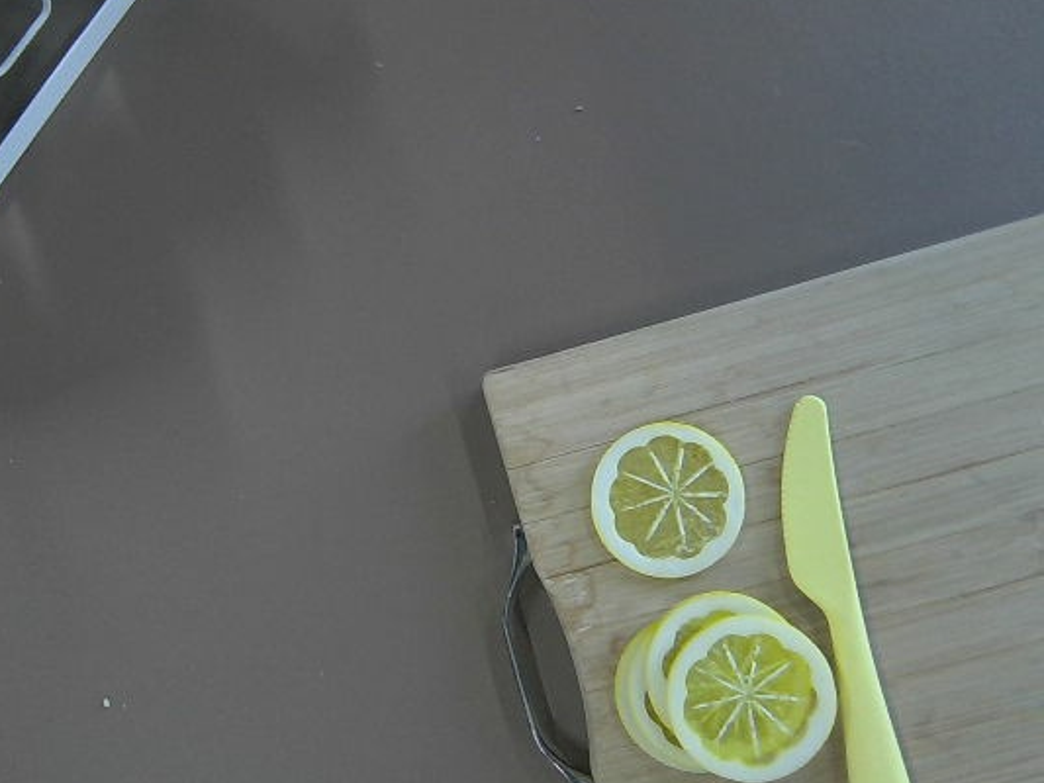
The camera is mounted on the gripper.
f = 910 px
Q: Please tell me the depth of the cutting board at <947, 343> as seen from the camera.
(1) 17 cm
(2) 35 cm
(3) 8 cm
A: (2)
Q: 2 cm of clearance, enough for the lemon slices at <670, 496>?
(1) No
(2) Yes
A: (1)
Q: Find the depth of the lemon slices at <670, 496>.
(1) 16 cm
(2) 35 cm
A: (2)
